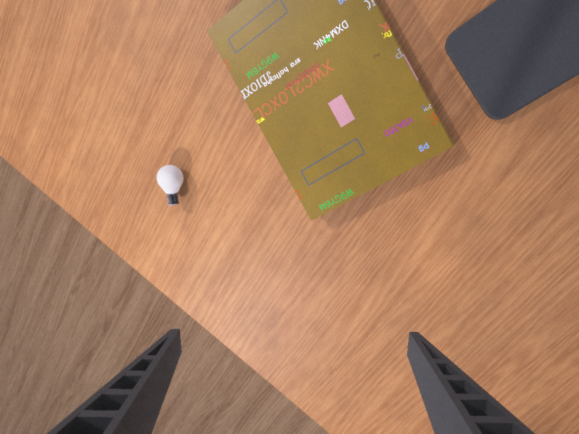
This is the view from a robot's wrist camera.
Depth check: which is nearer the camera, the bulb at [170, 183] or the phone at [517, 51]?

The phone

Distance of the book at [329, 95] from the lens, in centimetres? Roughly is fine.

34 cm

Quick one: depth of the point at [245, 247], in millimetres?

412 mm

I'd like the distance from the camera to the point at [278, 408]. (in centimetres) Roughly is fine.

119 cm

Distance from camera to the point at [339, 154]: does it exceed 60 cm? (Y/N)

N

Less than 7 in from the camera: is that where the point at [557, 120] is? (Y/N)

N

